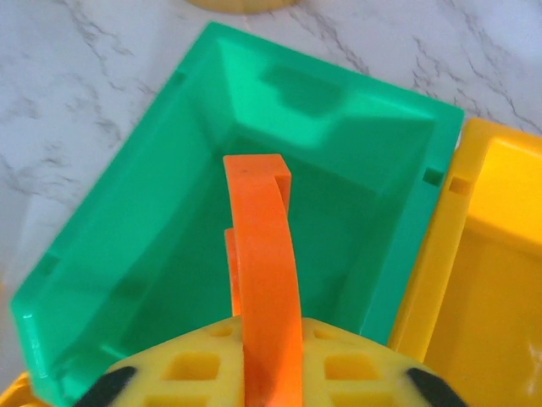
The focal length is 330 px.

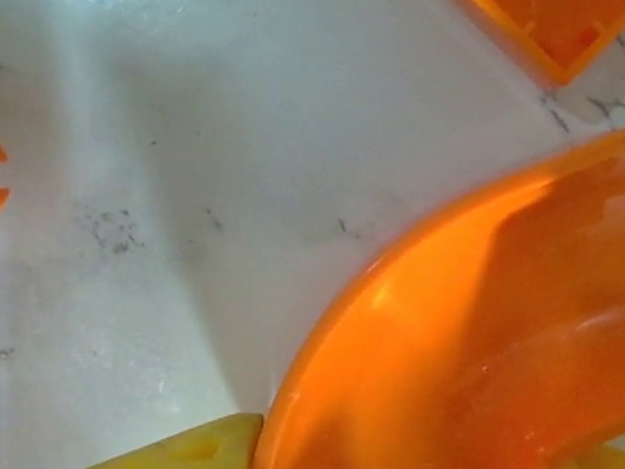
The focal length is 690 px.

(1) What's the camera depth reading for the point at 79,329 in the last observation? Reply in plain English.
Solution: Maybe 10.2 cm.
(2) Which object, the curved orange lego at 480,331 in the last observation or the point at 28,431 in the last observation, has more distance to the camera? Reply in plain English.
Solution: Farther: the point at 28,431 in the last observation
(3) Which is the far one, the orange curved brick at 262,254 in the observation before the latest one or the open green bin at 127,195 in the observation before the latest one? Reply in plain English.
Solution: That would be the open green bin.
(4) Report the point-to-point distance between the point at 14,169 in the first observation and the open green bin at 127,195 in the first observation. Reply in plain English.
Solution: It's about 14.2 cm.
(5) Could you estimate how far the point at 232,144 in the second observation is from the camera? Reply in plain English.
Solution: 9.6 cm from the camera.
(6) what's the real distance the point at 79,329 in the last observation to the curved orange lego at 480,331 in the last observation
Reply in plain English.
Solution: Roughly 5.6 cm in a straight line.
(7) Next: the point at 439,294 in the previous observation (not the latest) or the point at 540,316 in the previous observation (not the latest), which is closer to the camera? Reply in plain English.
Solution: Going with the point at 439,294 in the previous observation (not the latest).
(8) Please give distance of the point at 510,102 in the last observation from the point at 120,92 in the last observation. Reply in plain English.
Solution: My estimate is 5.3 cm.
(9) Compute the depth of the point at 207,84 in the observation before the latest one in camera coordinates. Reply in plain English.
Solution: Around 15.3 cm.
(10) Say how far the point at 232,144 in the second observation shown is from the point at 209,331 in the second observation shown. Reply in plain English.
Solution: 2.6 cm
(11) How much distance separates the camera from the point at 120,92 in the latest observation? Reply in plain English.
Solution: The depth is 9.7 cm.
